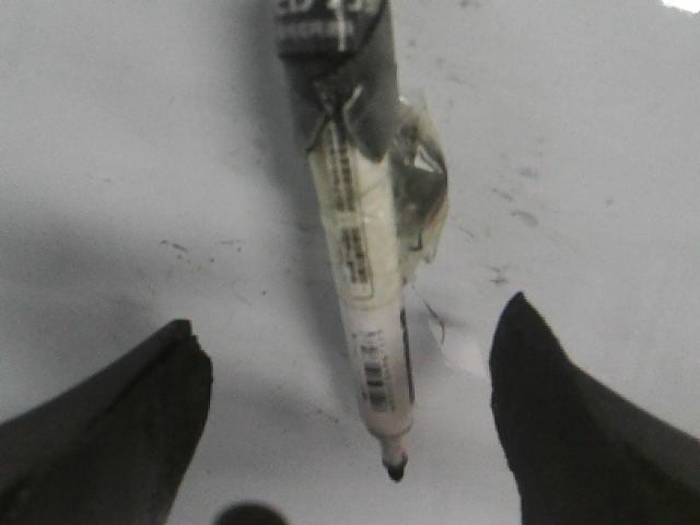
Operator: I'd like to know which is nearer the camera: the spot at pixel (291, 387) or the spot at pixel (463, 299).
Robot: the spot at pixel (463, 299)
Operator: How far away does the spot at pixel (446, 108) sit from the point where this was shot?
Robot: 4.7 inches
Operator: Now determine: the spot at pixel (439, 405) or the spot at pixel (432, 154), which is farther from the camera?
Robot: the spot at pixel (439, 405)
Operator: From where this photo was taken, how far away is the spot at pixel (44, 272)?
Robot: 6.1 inches
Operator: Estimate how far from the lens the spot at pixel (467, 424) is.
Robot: 6.4 inches
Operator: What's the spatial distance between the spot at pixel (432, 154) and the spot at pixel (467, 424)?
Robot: 3.5 inches
